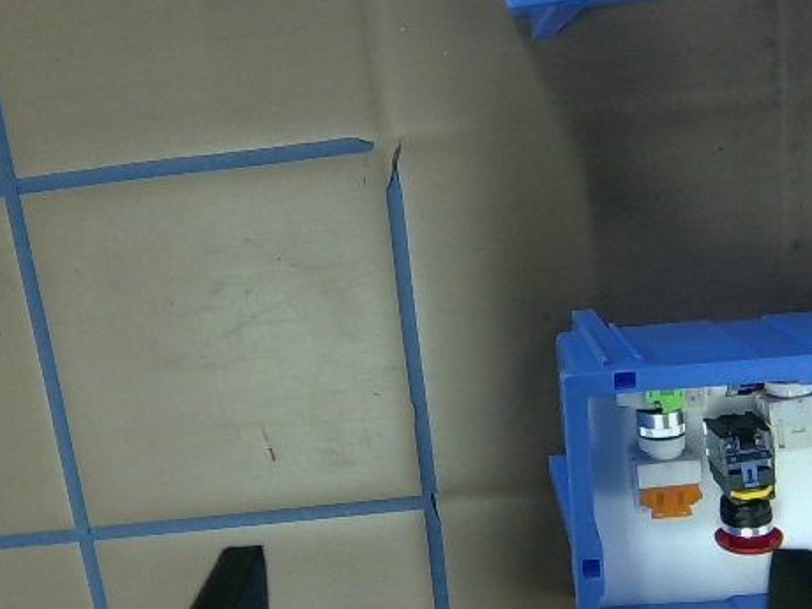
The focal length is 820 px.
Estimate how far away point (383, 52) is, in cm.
48.7
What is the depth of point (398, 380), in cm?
52.8
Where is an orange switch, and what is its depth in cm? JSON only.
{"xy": [671, 500], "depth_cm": 47.3}
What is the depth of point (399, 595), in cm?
56.0
